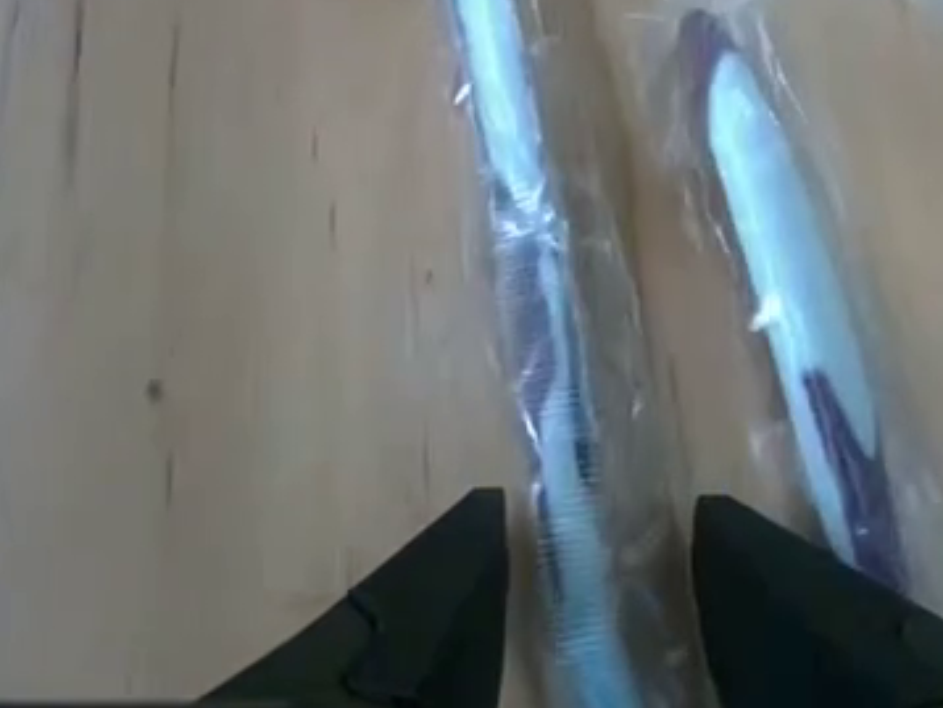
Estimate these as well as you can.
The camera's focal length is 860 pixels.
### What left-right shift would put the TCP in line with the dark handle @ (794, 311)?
It's 2.5 cm to the right.

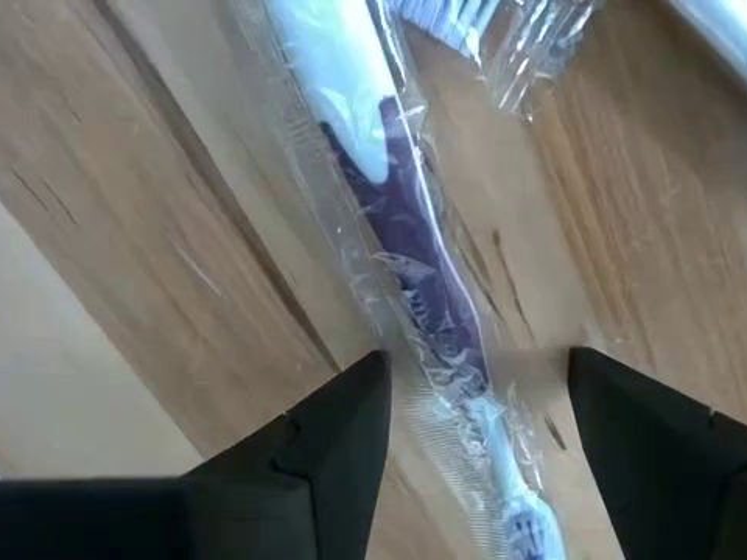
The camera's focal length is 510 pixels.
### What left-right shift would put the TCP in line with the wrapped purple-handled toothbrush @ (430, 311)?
It's 1.3 cm to the left.

